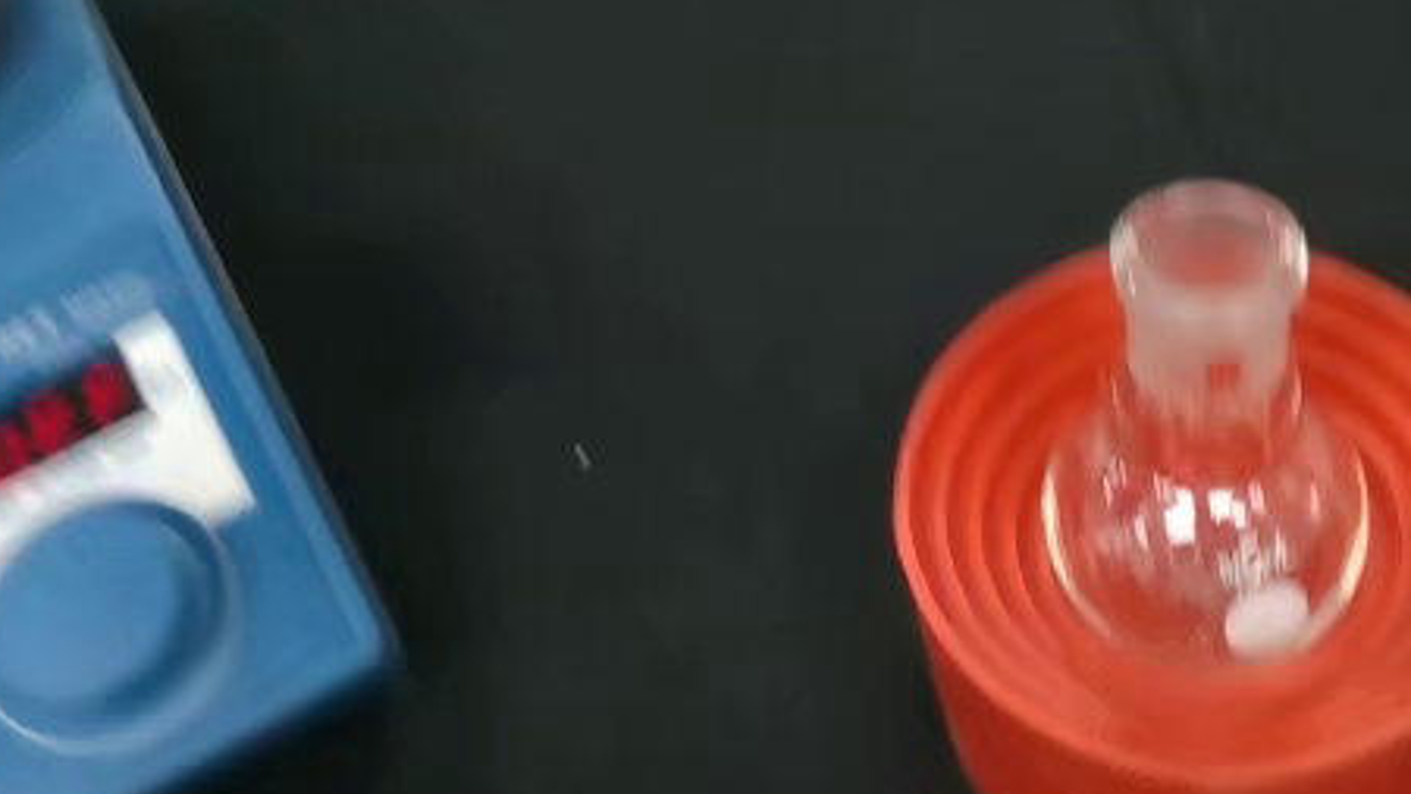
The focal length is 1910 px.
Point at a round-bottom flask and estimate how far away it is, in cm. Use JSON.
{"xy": [1205, 444], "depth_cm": 27.5}
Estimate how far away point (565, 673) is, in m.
0.34
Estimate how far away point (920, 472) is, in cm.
29.8
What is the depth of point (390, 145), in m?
0.43
